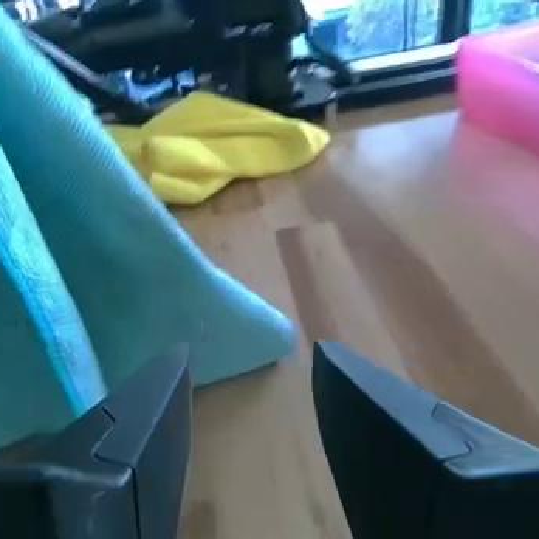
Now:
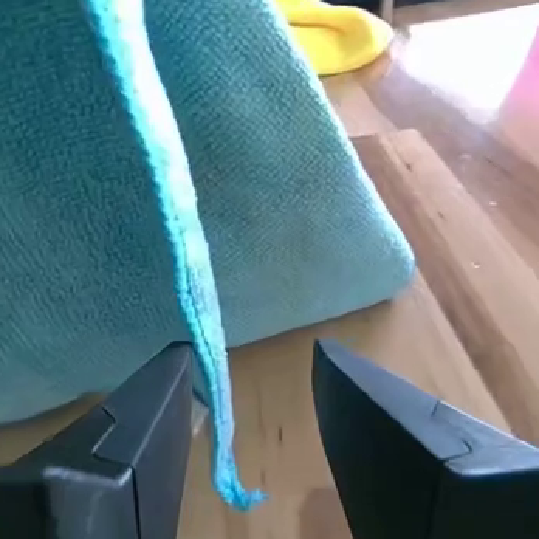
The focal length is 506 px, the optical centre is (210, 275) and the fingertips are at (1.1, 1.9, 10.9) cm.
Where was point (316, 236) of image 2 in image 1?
[195, 319]
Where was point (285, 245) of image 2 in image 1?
[172, 327]
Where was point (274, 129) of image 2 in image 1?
[139, 243]
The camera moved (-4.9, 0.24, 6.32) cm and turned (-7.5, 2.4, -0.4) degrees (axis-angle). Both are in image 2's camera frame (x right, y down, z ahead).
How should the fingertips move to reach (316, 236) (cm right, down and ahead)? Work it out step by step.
Same point in image 1: (195, 319)
Lens distortion: small
Without the rotation = (195, 319) rotated by (7.5, -2.4, 0.4) degrees = (174, 252)
Shift in x = 174 - 316 = -142 px
Pixels from centre = 174 - 210 = -36 px
Depth = (focal length * move right - pixels from centre * move ahead) / shift = (506 * (-4.9) - (-36) * 6.32) / (-142) = (-2479.4 - (-227.52)) / (-142) = -2251.88 / (-142) = 15.9 cm
Right of the camera = (x - centre x) * depth / focal length = (316 - 210) * 15.9 / 506 = 3.3 cm
Down from the camera = (y - centre y) * depth / focal length = (236 - 275) * 15.9 / 506 = -1.2 cm
From the fingertips = (right, down, depth) - fingertips = (3.3, -1.2, 15.9) - (1.1, 1.9, 10.9) = (2.2, -3.1, 5.0) cm
Is that point where the fingertips would close? no
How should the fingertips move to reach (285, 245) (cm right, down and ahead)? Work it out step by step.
Same point in image 1: (172, 327)
Lens distortion: small
Without the rotation = (172, 327) rotated by (7.5, -2.4, 0.4) degrees = (151, 260)
Shift in x = 151 - 285 = -134 px
Pixels from centre = 151 - 210 = -59 px
Depth = (focal length * move right - pixels from centre * move ahead) / shift = (506 * (-4.9) - (-59) * 6.32) / (-134) = (-2479.4 - (-372.88)) / (-134) = -2106.52 / (-134) = 15.7 cm
Right of the camera = (x - centre x) * depth / focal length = (285 - 210) * 15.7 / 506 = 2.3 cm
Down from the camera = (y - centre y) * depth / focal length = (245 - 275) * 15.7 / 506 = -0.9 cm
From the fingertips = (right, down, depth) - fingertips = (2.3, -0.9, 15.7) - (1.1, 1.9, 10.9) = (1.2, -2.8, 4.8) cm
Is that point where the fingertips would close? no
